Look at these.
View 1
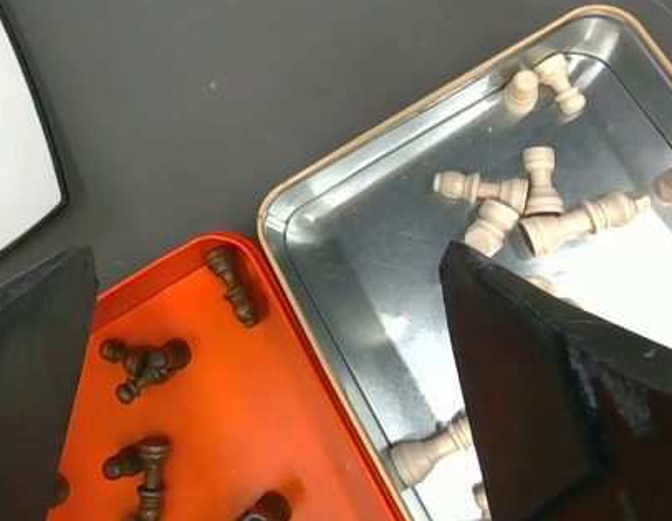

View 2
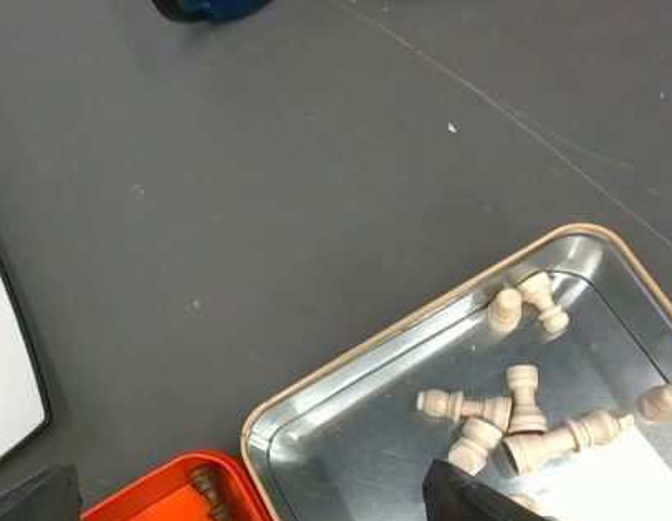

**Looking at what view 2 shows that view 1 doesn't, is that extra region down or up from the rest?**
Up

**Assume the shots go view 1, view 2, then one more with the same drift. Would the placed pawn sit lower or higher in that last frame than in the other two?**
Lower

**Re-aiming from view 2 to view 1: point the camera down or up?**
Down

